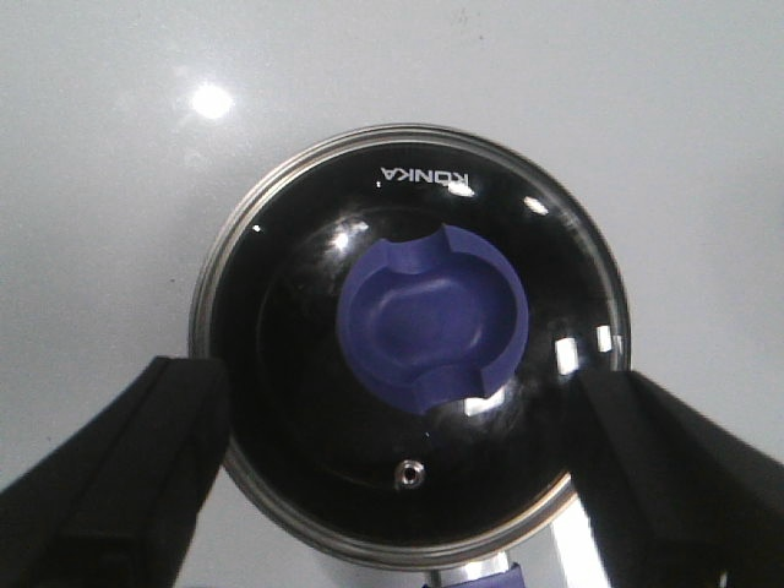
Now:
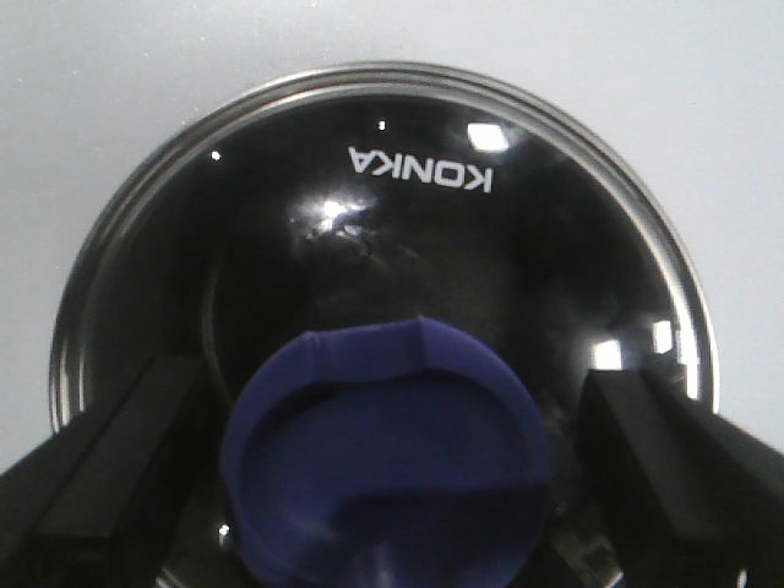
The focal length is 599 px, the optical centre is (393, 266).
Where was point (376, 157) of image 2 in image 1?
[398, 171]
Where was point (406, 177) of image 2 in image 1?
[417, 180]
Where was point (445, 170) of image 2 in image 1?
[440, 176]
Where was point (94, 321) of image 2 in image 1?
[221, 291]
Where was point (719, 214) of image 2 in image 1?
[622, 234]
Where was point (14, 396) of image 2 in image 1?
hidden
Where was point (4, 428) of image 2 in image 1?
hidden
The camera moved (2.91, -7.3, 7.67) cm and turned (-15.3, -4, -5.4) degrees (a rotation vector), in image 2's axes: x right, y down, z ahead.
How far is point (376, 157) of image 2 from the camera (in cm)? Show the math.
Same point in image 1: (398, 171)
Lens distortion: small
With the camera's turn undone = (398, 171) rotated by (15.3, 4, 5.4) degrees = (460, -2)
Shift in y = -2 - 157 = -159 px
Pixels from centre = -2 - 266 = -268 px
Depth = (focal length * move down - pixels from centre * move ahead) / shift = (599 * (-7.3) - (-268) * 7.67) / (-159) = (-4372.7 - (-2055.56)) / (-159) = -2317.14 / (-159) = 14.6 cm
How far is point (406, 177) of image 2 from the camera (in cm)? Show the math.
Same point in image 1: (417, 180)
Lens distortion: small
With the camera's turn undone = (417, 180) rotated by (15.3, 4, 5.4) degrees = (480, 10)
Shift in y = 10 - 177 = -167 px
Pixels from centre = 10 - 266 = -256 px
Depth = (focal length * move down - pixels from centre * move ahead) / shift = (599 * (-7.3) - (-256) * 7.67) / (-167) = (-4372.7 - (-1963.52)) / (-167) = -2409.18 / (-167) = 14.4 cm
